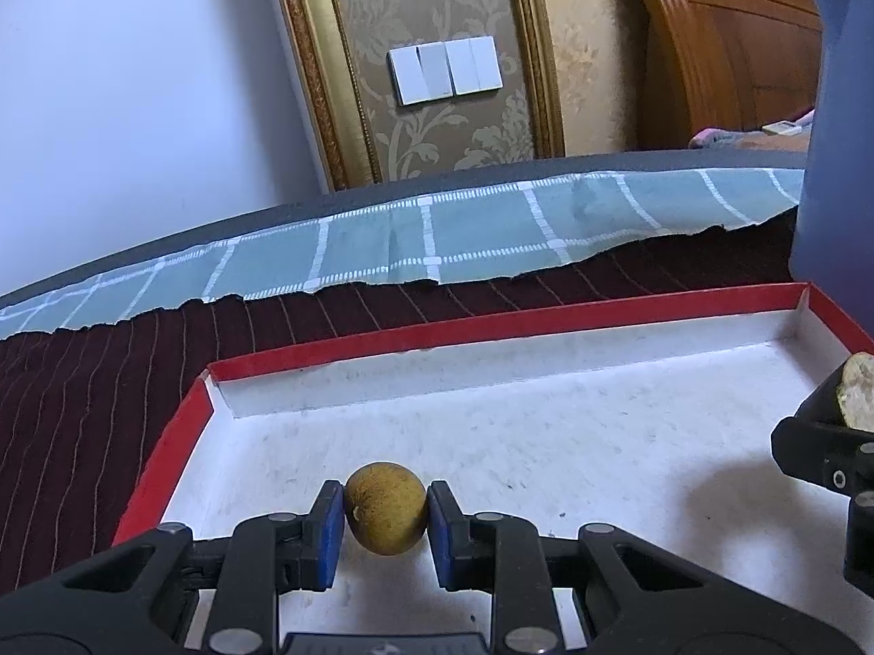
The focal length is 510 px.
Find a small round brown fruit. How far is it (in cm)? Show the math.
Position in the image: (385, 507)
Edges: (382, 462), (388, 556)
Size in the image = √((388 - 382)² + (556 - 462)²) = 94 px
True size ≈ 2.8 cm
Distance = focal length · true size / size in the image = 510 · 2.8 / 94 = 15.2 cm
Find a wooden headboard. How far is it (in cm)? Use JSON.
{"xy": [726, 45], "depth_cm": 68.3}
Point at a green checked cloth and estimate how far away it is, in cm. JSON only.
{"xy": [457, 240], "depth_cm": 37.6}
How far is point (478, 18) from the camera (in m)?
0.632
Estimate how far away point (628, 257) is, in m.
0.291
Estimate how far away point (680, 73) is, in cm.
67.6
